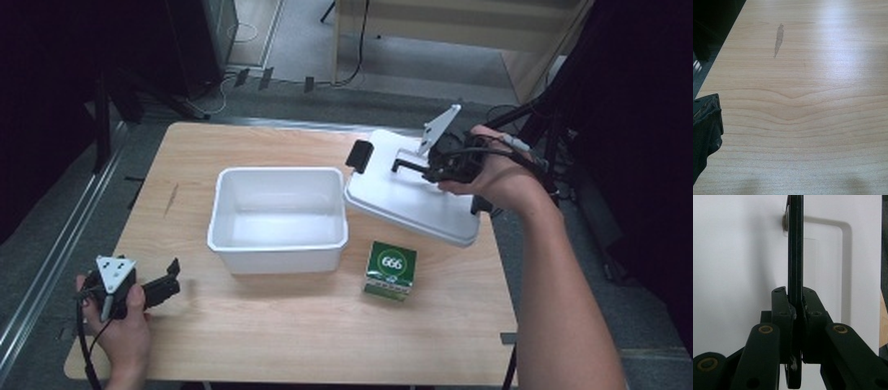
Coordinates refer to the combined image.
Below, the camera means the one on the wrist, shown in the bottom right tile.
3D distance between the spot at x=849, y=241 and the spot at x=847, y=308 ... 7 cm
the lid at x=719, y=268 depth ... 13 cm
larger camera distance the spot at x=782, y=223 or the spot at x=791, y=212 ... the spot at x=782, y=223
